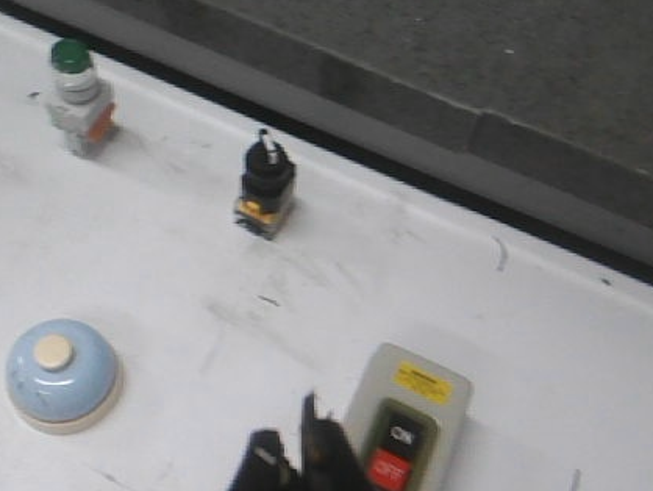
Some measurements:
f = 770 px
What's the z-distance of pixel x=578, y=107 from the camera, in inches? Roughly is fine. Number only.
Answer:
19
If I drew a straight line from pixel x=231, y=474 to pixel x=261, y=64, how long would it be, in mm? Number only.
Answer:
262
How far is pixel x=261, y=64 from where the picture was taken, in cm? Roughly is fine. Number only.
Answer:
51
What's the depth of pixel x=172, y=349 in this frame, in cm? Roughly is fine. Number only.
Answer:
46
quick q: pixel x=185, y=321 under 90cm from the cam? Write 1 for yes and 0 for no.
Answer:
1
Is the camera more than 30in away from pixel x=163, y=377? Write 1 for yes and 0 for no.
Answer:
0
